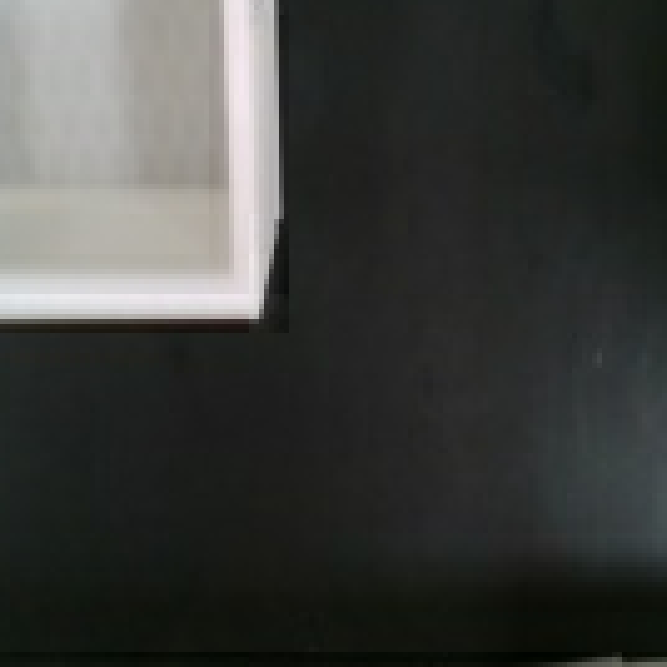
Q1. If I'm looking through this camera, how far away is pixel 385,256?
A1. 7.5 in

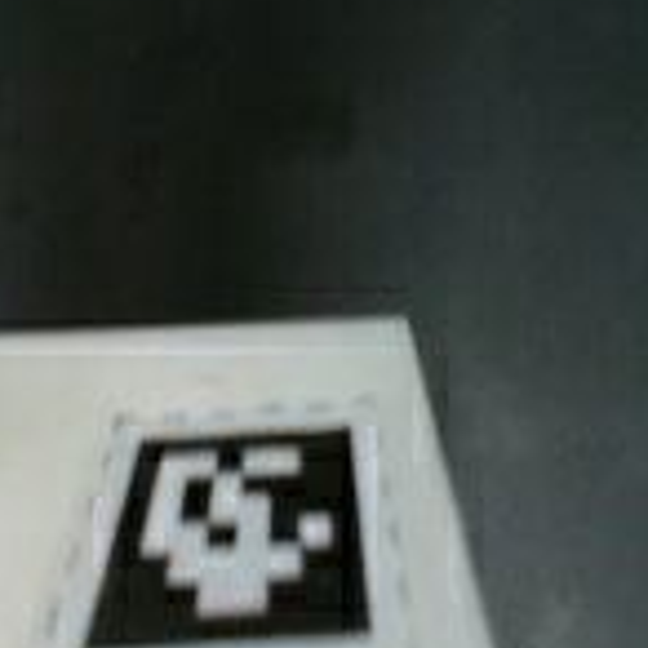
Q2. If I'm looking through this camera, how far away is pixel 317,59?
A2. 4.9 in

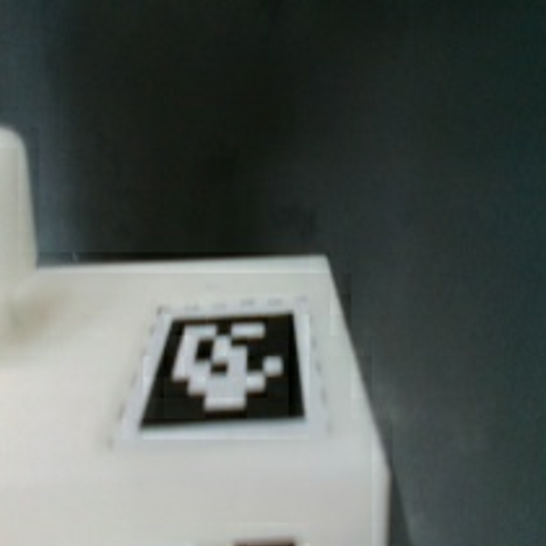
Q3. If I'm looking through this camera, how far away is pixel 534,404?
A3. 5.6 in

